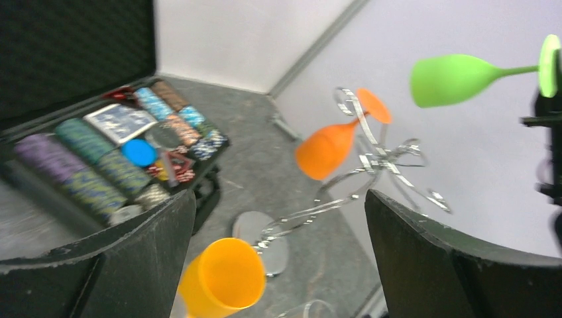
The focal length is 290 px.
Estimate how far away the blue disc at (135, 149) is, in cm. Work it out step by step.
Real span: about 5.0 cm
Edge pixels: (127, 142), (152, 163)
Span in the image = sqrt((152 - 127)^2 + (163 - 142)^2) = 33 px
Distance from the camera = focal length * real span / span in the image = 290 * 5.0 / 33 = 43.9 cm
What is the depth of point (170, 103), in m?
0.56
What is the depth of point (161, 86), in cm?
57.1
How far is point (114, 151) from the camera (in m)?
0.42
